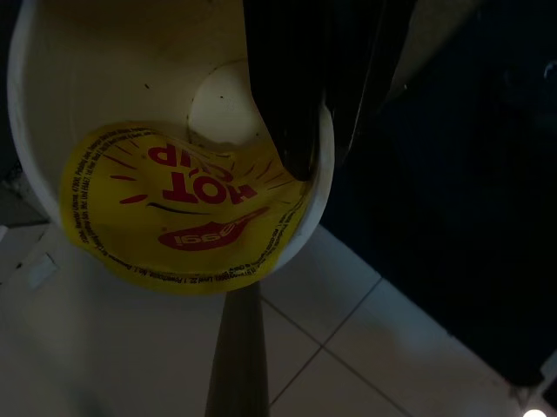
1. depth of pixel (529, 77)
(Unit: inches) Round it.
24 inches.
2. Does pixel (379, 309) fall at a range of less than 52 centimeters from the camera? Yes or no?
No.
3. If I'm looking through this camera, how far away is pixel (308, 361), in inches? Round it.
27 inches.
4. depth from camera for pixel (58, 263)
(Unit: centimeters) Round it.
72 centimeters.
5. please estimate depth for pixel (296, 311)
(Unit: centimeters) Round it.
69 centimeters.
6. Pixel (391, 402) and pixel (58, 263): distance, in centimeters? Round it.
74 centimeters.
